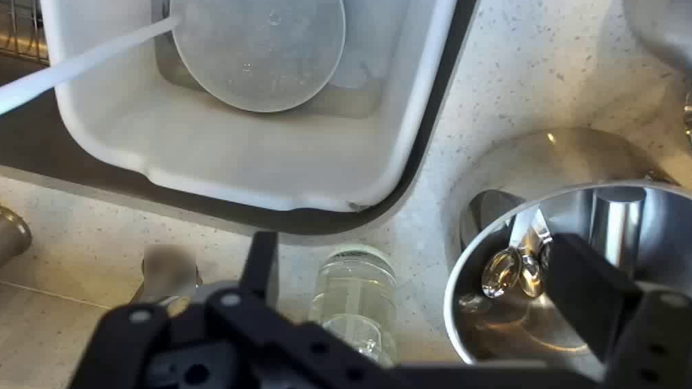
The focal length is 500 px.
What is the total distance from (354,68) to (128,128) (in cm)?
23.8

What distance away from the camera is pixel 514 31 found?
33.0 centimetres

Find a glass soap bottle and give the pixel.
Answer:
(355, 290)

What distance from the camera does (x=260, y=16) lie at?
0.488 meters

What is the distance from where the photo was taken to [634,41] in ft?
1.073

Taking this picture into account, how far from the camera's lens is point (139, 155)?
0.435 metres

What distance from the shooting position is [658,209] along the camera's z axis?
0.353m

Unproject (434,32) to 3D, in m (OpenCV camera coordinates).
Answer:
(0.063, -0.117, 0.365)

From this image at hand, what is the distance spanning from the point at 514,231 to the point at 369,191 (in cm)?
11.9

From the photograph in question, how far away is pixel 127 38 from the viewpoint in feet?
1.286

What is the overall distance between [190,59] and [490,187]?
0.334 metres

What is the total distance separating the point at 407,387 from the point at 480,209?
275 mm

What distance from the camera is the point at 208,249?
437mm

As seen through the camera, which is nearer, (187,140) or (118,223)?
(118,223)

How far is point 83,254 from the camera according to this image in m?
0.451

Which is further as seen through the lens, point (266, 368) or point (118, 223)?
point (118, 223)

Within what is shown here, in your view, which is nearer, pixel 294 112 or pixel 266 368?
pixel 266 368

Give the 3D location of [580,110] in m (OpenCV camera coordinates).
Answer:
(0.159, -0.057, 0.352)
